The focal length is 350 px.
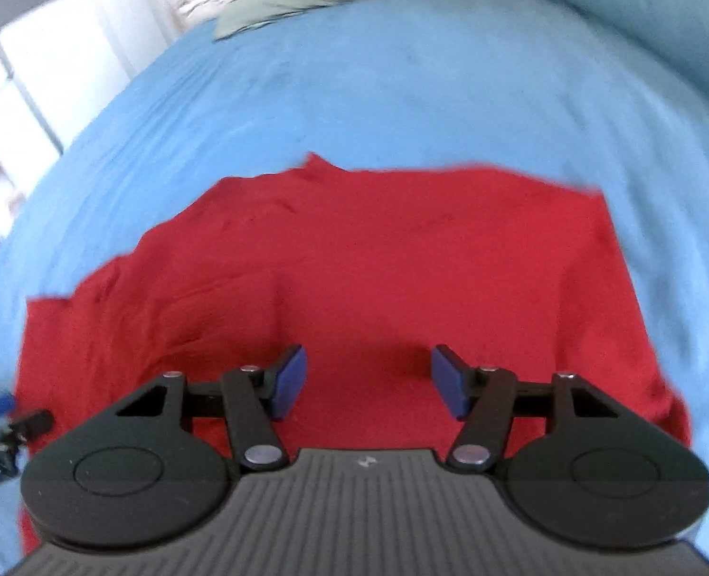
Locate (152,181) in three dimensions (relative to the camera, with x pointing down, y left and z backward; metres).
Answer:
(-0.123, 0.237, -0.351)

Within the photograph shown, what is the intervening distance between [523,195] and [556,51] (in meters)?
0.288

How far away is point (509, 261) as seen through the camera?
165 mm

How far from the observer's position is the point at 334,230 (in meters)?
0.221

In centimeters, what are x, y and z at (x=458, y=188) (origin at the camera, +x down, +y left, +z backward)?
(-6.5, -6.8, -21.9)

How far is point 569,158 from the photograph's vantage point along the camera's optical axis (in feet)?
0.752

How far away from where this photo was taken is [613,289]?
161 millimetres

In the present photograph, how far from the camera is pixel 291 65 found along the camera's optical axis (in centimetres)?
43.3

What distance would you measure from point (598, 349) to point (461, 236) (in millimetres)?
92

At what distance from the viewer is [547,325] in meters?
0.147

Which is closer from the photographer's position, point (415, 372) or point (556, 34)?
point (415, 372)

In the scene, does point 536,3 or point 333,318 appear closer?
point 333,318

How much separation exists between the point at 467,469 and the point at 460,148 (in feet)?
0.824

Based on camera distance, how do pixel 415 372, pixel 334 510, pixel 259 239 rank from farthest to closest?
pixel 259 239 → pixel 415 372 → pixel 334 510

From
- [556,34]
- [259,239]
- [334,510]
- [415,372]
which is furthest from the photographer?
[556,34]

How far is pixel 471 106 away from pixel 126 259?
1.132ft

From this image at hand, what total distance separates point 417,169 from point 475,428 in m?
0.215

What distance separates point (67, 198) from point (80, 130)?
66.5 cm

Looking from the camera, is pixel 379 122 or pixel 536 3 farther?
pixel 536 3

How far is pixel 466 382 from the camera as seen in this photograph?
0.097 metres

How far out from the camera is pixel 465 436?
0.212 feet

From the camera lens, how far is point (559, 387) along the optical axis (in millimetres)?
79

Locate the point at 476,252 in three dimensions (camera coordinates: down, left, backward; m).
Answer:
(-0.018, -0.062, -0.172)
